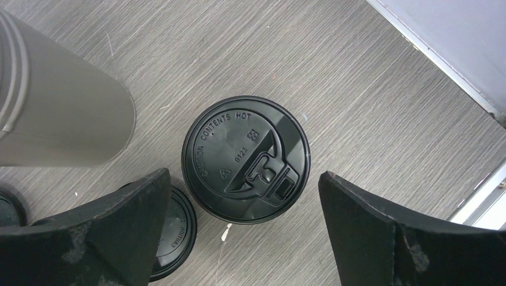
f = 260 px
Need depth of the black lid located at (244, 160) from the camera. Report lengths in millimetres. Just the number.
170
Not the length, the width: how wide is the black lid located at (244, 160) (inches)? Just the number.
3.3
